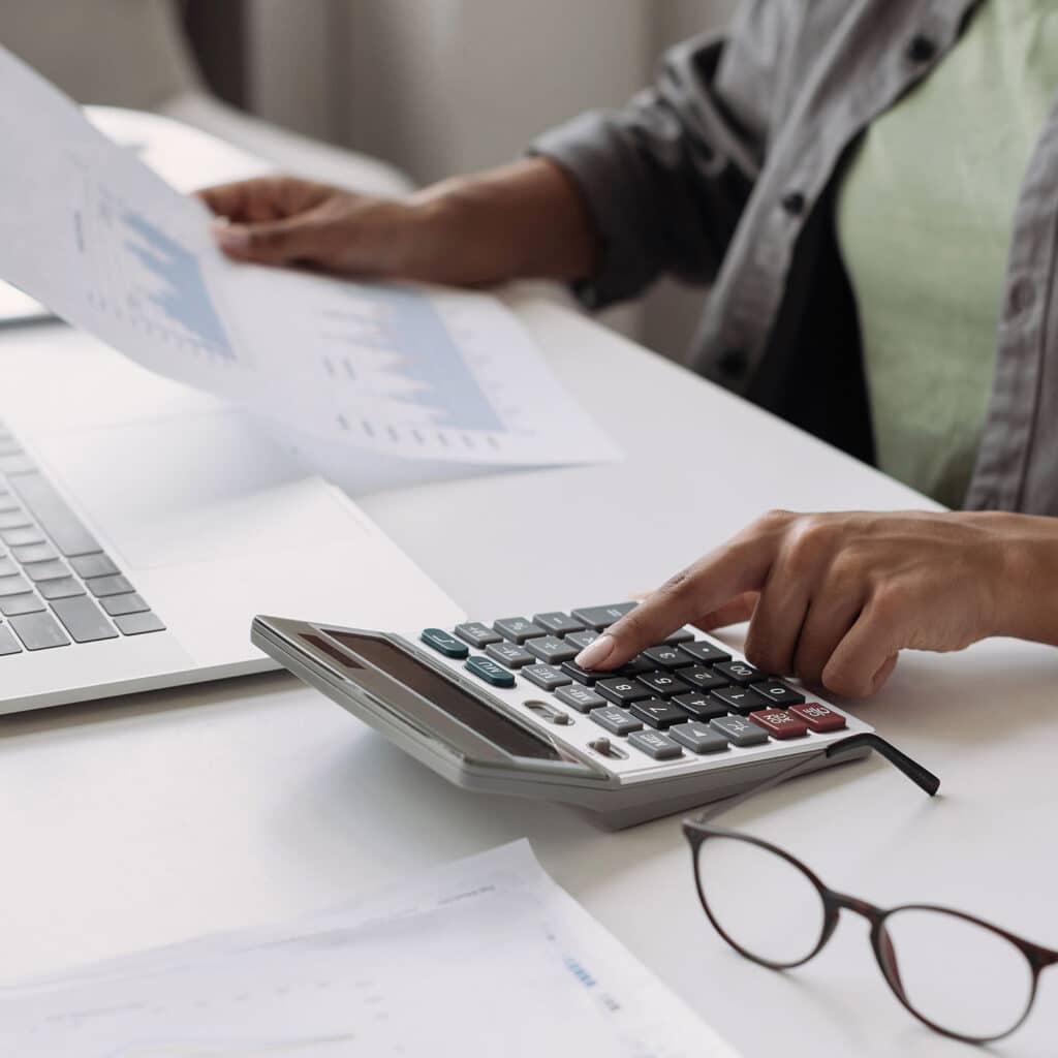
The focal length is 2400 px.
### The calculator keypad length (mm)?
138

### Compute the real length of the calculator. I need it in mm.
193

### What's the length of the vector from the calculator keypad near (636, 692) to the calculator near (565, 708) (mm)?
25

